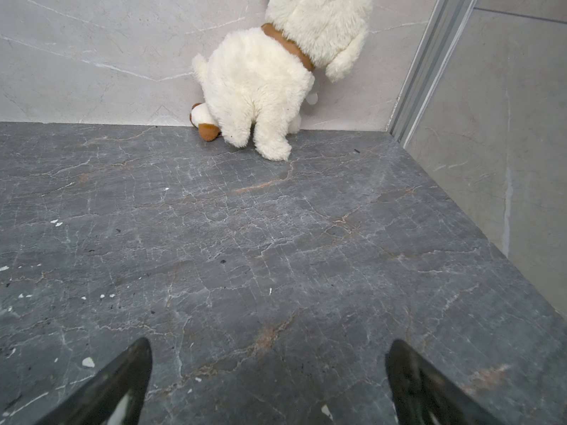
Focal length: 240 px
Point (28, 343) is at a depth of 15.6 cm.
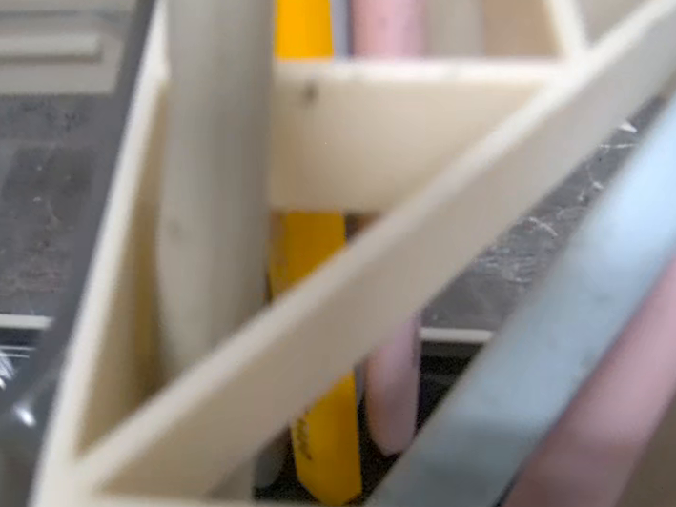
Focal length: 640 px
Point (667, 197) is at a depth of 7.2 cm.
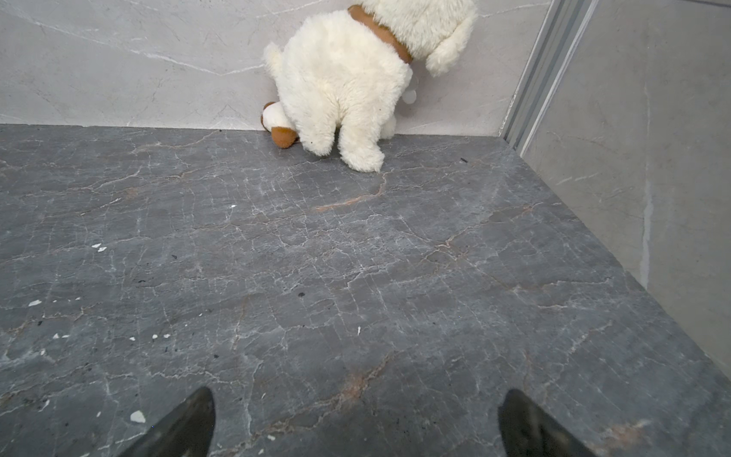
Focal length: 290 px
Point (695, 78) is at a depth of 28.0 cm.
